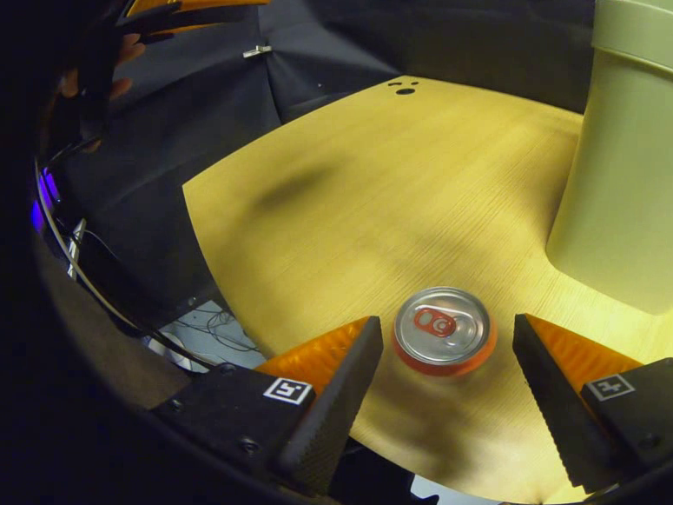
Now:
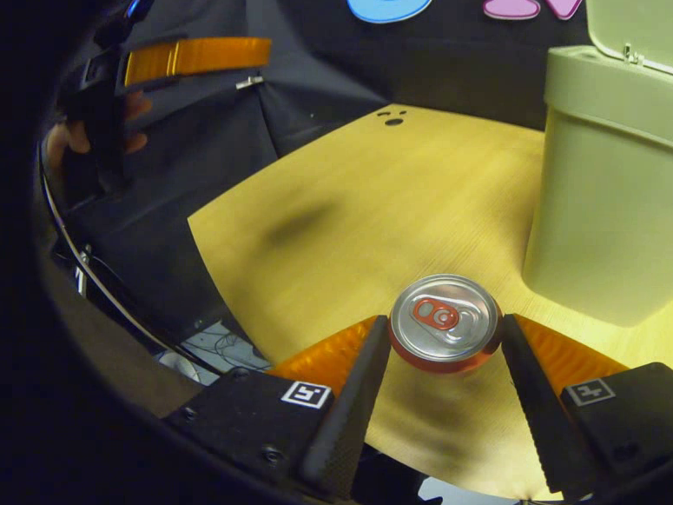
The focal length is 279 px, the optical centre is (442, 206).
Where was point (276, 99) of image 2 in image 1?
[284, 69]
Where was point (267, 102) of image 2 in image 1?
[274, 72]
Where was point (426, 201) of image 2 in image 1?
[440, 168]
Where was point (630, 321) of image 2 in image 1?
[661, 307]
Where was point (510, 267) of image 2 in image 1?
[532, 241]
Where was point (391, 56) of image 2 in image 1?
[406, 25]
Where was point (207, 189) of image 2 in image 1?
[206, 157]
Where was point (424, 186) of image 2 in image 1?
[437, 153]
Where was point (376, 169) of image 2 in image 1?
[385, 135]
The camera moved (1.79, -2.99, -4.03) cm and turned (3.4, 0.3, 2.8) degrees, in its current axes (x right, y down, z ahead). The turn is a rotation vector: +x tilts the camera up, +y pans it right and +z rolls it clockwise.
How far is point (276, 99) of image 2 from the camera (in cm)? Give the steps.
Match in image 1: (284, 69)
Lens distortion: too large to triangulate
Depth by eye: about 77.1 cm
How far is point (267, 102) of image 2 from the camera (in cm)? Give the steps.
Match in image 1: (274, 72)
Lens distortion: too large to triangulate
Depth by eye: about 76.2 cm
